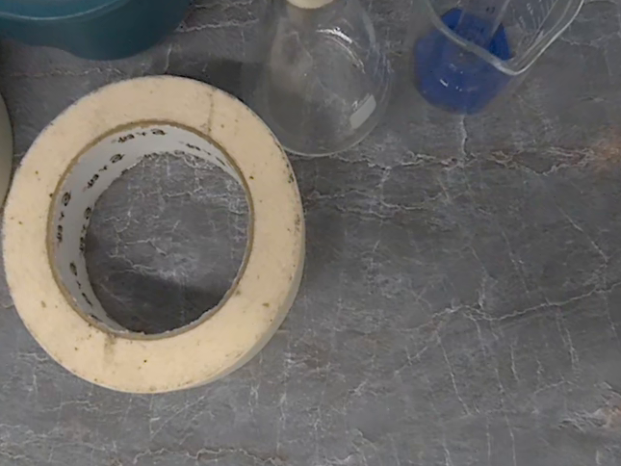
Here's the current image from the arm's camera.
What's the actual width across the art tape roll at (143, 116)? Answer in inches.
4.6 inches.
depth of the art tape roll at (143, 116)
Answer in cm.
26.0 centimetres.
